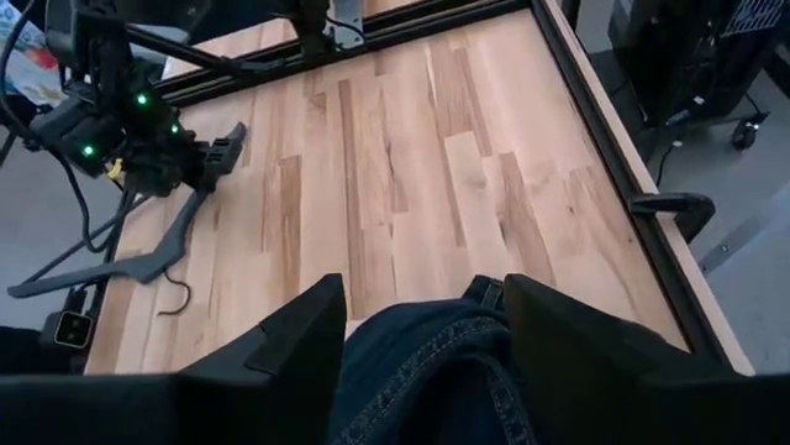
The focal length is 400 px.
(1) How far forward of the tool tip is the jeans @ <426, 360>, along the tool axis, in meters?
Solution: 0.067m
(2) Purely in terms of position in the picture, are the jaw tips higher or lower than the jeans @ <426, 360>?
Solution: higher
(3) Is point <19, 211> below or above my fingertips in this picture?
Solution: above
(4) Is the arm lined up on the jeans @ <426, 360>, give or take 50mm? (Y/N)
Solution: N
